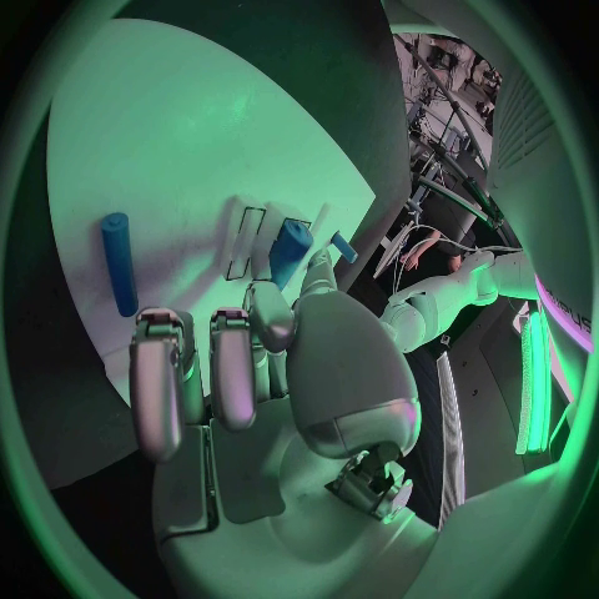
Prompt: Give the depth of the blue cylinder at (288, 250) relative to the camera. Answer in mm. Use a full sentence.
Response: The blue cylinder at (288, 250) is at a depth of 133 millimeters.

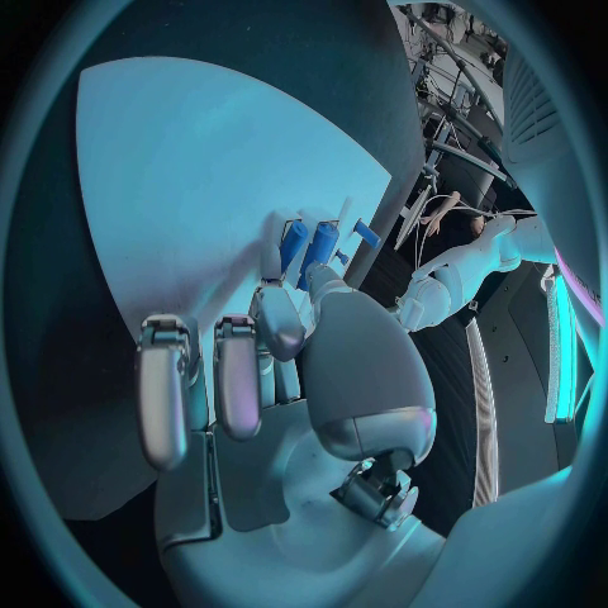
Prompt: Give the depth of pixel (299, 119) relative to the camera. Answer in mm. Use a full sentence.
Response: Pixel (299, 119) is at a depth of 89 millimeters.

